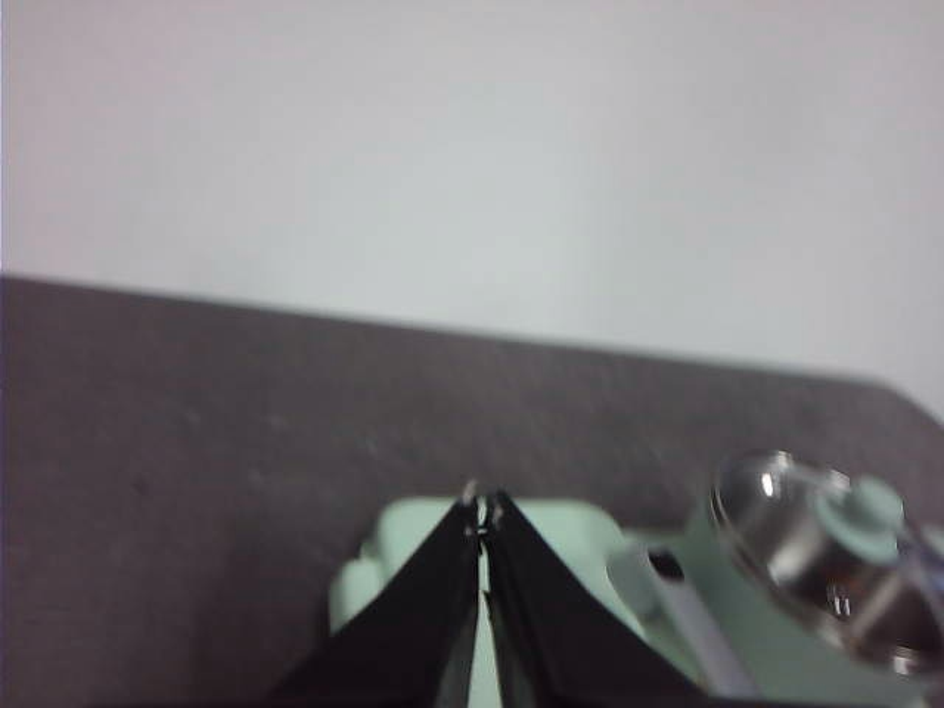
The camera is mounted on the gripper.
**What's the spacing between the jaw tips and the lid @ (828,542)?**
About 36.8 centimetres straight-line.

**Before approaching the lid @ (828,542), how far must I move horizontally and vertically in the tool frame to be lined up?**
Move 21.0 centimetres right and 18.1 centimetres down.

